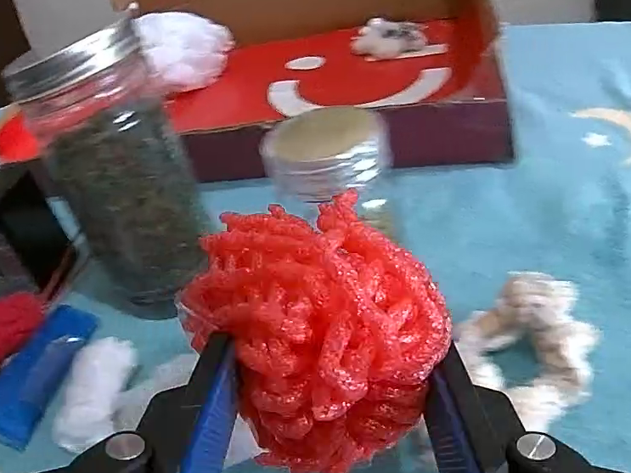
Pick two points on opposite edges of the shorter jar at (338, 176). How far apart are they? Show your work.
Actual size ≈ 3.8 cm
Opposite edges: (274, 183), (390, 171)
Size in the image = √((390 − 274)² + (183 − 171)²) = 117 px
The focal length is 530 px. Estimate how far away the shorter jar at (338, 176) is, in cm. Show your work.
Distance = focal length × actual size ÷ size in the image = 530 × 3.8 ÷ 117 = 17.2 cm
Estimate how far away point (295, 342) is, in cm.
9.8
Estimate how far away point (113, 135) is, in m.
0.183
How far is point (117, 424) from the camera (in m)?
0.173
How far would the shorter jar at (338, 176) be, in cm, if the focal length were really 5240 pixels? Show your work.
Distance = focal length × actual size ÷ size in the image = 5240 × 3.8 ÷ 117 = 170.2 cm
